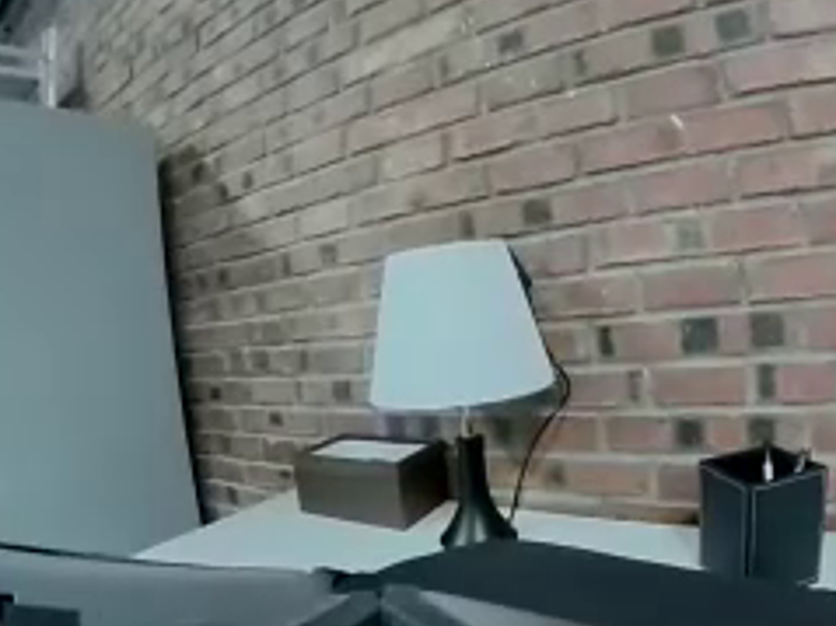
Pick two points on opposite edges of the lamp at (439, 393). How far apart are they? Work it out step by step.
Physical span: about 17.5 cm
Edge pixels: (372, 393), (533, 393)
Span in the image = 533 - 372 = 161 px
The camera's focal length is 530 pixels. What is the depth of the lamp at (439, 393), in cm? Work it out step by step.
Depth = focal length * physical span / span in the image = 530 * 17.5 / 161 = 57.6 cm
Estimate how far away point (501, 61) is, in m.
0.68
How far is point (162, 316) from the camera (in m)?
1.07
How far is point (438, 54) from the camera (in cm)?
72.9
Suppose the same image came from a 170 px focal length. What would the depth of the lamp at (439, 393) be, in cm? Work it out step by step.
Depth = focal length * physical span / span in the image = 170 * 17.5 / 161 = 18.5 cm
